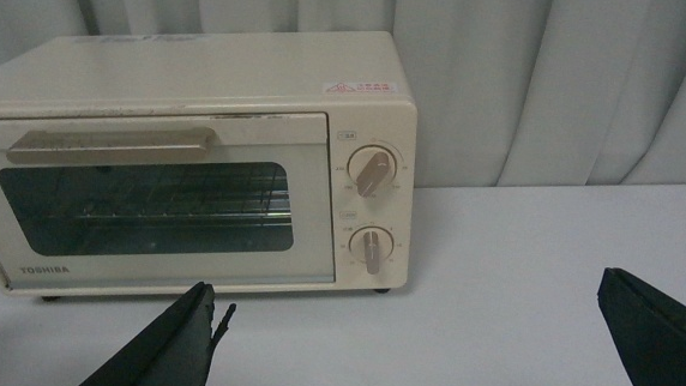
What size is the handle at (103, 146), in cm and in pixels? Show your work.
Actual size: about 13.4 cm
Endpoints: (8, 148), (210, 145)
Apparent size = sqrt((210 - 8)^2 + (148 - 145)^2) = 202 px
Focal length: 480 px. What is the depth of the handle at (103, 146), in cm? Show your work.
Depth = focal length * actual size / apparent size = 480 * 13.4 / 202 = 31.8 cm
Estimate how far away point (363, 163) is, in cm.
35.5
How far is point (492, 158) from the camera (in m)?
0.589
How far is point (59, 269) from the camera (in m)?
0.405
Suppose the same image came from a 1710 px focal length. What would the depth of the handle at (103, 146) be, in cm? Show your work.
Depth = focal length * actual size / apparent size = 1710 * 13.4 / 202 = 113.4 cm
